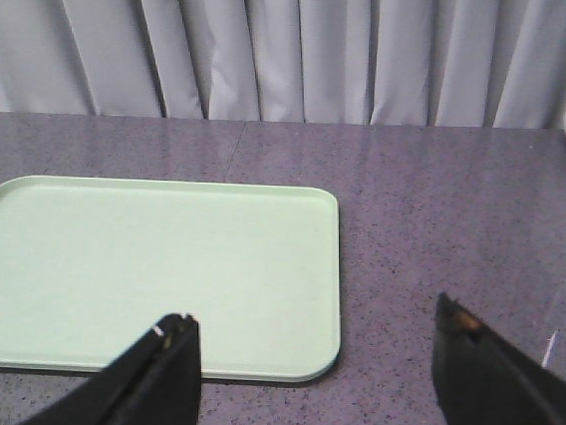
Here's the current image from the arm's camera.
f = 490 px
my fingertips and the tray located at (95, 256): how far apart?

0.391 metres.

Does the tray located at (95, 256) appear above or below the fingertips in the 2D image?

Above.

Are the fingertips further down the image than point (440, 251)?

Yes.

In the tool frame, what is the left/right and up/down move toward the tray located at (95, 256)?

Left 0.198 metres / down 0.128 metres.

